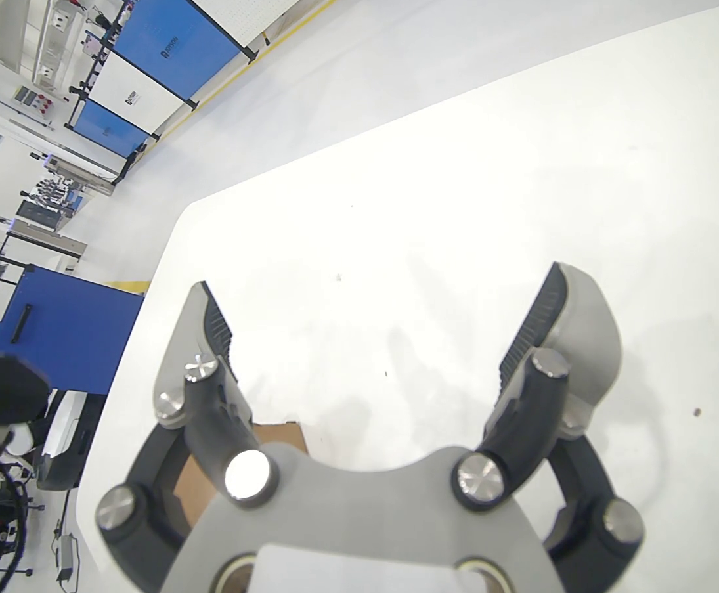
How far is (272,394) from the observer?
0.309 meters

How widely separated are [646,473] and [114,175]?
19.709ft

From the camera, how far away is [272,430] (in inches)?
10.38

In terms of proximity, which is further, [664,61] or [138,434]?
[138,434]

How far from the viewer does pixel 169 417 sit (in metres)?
0.080

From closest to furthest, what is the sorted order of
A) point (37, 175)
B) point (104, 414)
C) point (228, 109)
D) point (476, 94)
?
point (476, 94)
point (104, 414)
point (228, 109)
point (37, 175)

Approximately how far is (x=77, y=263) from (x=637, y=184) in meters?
5.684

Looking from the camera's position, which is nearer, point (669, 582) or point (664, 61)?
point (669, 582)

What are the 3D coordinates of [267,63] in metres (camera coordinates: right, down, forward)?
(-0.832, -2.140, 2.646)

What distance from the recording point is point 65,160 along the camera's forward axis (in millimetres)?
3933

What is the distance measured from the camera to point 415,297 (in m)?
0.249

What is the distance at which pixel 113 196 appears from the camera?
14.666 ft

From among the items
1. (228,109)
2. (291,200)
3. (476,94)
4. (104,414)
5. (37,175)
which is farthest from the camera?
(37,175)

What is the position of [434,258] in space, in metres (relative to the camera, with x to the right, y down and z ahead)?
(0.061, -0.030, 0.250)

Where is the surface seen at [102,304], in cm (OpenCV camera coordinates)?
(-99.0, 3.5, 117.8)

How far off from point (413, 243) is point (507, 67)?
4.018 ft

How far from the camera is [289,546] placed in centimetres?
5.4

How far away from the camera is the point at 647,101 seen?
18.2 centimetres

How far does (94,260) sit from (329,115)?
3782 millimetres

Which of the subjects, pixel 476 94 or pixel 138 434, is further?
pixel 138 434

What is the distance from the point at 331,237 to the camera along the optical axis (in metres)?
0.332

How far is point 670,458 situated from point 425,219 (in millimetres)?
205

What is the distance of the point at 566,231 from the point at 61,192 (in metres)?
6.286
